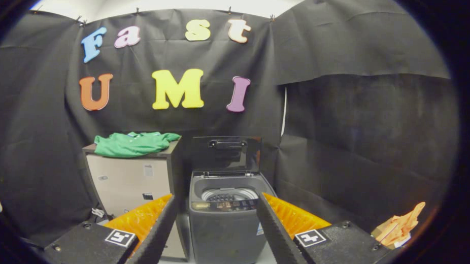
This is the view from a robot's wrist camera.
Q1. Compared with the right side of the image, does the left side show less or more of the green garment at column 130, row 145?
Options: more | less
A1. more

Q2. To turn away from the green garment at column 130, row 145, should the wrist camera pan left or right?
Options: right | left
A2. right

